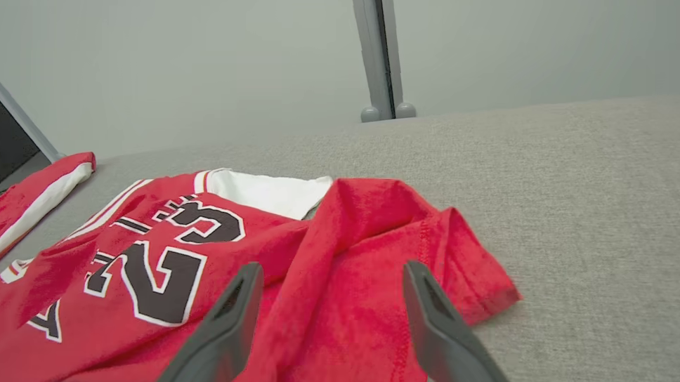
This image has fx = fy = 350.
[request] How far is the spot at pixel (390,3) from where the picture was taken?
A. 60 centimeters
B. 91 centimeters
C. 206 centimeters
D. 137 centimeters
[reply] A
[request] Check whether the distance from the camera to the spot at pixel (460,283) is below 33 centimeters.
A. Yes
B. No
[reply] A
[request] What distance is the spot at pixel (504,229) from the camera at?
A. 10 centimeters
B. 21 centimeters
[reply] B
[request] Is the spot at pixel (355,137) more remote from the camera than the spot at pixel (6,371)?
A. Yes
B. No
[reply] A
